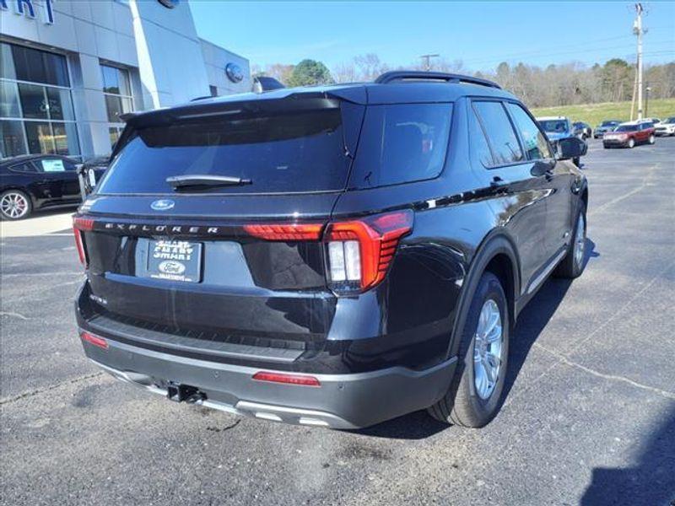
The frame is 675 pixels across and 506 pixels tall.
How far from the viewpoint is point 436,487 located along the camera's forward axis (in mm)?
2594

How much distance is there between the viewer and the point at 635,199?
11867mm

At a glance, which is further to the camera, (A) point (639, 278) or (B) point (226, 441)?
(A) point (639, 278)

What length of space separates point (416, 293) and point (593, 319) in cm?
295

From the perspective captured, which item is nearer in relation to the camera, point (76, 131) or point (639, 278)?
point (639, 278)

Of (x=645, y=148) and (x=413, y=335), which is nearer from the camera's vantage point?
(x=413, y=335)

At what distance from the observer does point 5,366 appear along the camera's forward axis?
4.20m

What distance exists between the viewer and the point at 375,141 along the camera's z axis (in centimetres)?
238

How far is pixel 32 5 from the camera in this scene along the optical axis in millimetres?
19016

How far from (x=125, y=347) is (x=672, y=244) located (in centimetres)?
710

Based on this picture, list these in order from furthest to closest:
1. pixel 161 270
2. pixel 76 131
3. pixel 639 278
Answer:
pixel 76 131
pixel 639 278
pixel 161 270

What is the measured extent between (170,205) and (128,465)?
1420mm

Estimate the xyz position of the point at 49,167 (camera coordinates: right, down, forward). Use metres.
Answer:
(-7.33, -2.18, 13.96)

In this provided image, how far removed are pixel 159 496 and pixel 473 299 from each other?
5.91ft

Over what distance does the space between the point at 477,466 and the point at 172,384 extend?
1.54m

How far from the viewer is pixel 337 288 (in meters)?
2.17

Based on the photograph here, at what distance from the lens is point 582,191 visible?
567cm

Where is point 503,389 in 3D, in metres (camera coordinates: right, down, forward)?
(1.04, 0.85, 3.44)

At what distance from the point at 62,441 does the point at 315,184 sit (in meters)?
2.20

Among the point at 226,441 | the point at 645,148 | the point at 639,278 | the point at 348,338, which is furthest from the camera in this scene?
the point at 645,148

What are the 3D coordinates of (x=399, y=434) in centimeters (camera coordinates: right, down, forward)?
(35, 101, 305)

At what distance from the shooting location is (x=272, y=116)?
248cm

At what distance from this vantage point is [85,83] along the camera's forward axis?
2222cm
